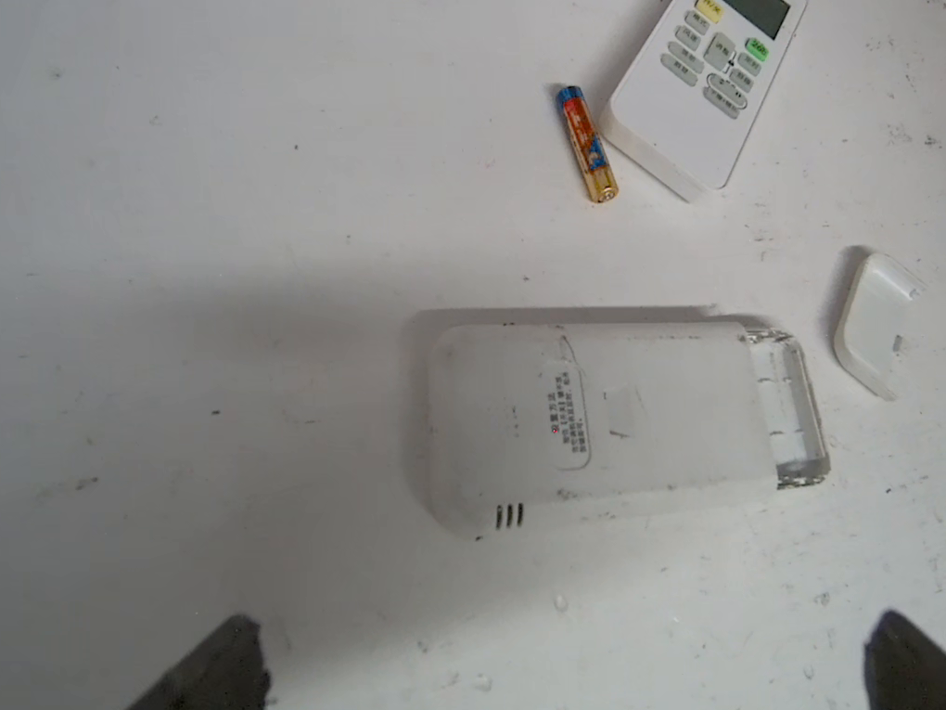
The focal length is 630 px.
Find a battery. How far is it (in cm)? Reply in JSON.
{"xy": [598, 178], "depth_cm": 22.5}
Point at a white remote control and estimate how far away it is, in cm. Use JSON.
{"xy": [685, 101], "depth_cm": 24.2}
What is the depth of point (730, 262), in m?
0.242
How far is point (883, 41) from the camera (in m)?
0.329
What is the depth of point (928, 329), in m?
0.265
